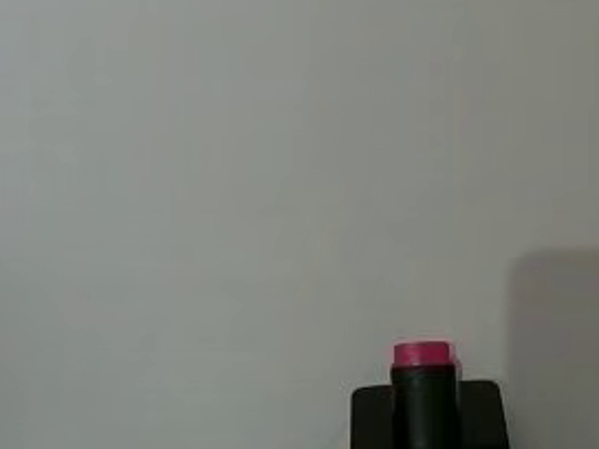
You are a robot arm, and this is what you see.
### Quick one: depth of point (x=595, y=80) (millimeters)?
Roughly 204 mm

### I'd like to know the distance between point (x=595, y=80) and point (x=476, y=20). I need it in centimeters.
Roughly 3.3 cm

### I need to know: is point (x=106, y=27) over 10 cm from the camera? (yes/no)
Yes

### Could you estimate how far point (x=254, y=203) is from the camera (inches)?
Roughly 8.1 in

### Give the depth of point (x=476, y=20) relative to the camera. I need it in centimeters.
Roughly 21.0 cm

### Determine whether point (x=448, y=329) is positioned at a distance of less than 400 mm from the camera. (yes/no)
Yes

